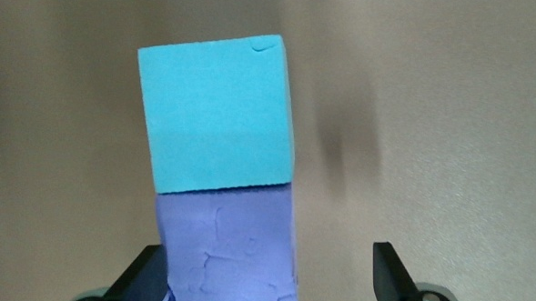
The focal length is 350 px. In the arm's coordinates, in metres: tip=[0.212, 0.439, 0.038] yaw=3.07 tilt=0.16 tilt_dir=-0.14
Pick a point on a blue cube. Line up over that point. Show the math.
Blue cube: pixel (218, 117)
Spot straight below the gripper: (269, 247)
Offset right in the image ≈ -0.016 m
Offset up in the image ≈ 0.062 m
Image right, in the arm's axes = (cos(yaw), sin(yaw)) = (cos(3.07), sin(3.07)) = (-0.997, 0.072)
Image up, in the arm's axes = (-sin(yaw), cos(yaw)) = (-0.072, -0.997)
Move = offset right × image right + offset up × image up = -0.016 × (-0.997, 0.072) + 0.062 × (-0.072, -0.997) = (0.011, -0.063) m
Goal = tip + move = (0.212, 0.439) + (0.011, -0.063) = (0.223, 0.376) m
Length of the move = √(0.011² + (-0.063)²) = 0.064 m
Already lined up (within 0.02 m)? 0.064 ≥ 0.02, so no
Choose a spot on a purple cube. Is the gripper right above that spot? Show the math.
Purple cube: pixel (230, 259)
Spot straight below the gripper: (269, 247)
Offset right in the image ≈ -0.013 m
Offset up in the image ≈ 0.001 m
Image right, in the arm's axes = (cos(yaw), sin(yaw)) = (cos(3.07), sin(3.07)) = (-0.997, 0.072)
Image up, in the arm's axes = (-sin(yaw), cos(yaw)) = (-0.072, -0.997)
Move = offset right × image right + offset up × image up = -0.013 × (-0.997, 0.072) + 0.001 × (-0.072, -0.997) = (0.013, -0.002) m
Goal = tip + move = (0.212, 0.439) + (0.013, -0.002) = (0.225, 0.437) m
Length of the move = √(0.013² + (-0.002)²) = 0.013 m
Lined up (within 0.02 m)? 0.013 < 0.02, so yes
